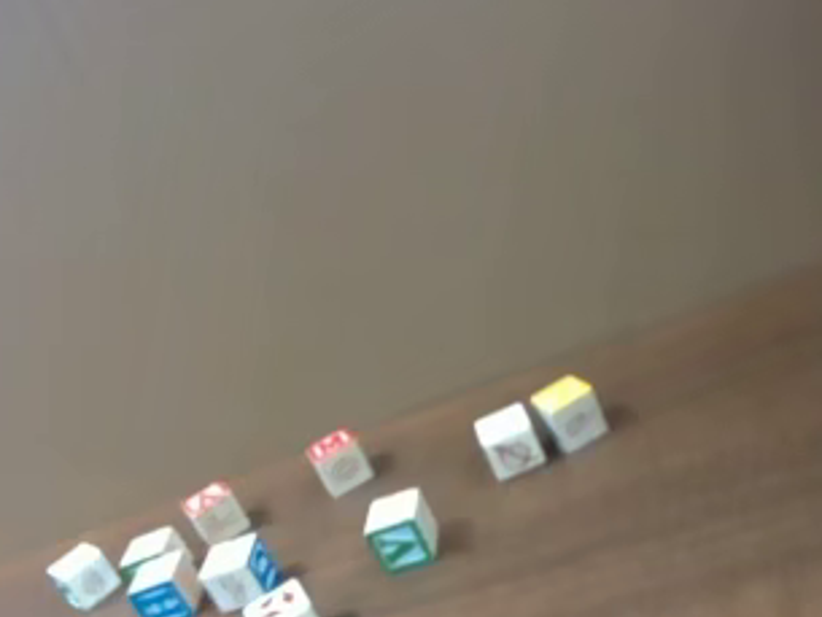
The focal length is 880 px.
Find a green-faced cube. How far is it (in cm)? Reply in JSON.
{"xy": [397, 521], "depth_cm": 46.1}
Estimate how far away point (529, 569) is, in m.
0.428
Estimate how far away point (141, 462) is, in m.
0.670
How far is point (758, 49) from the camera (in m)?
0.538
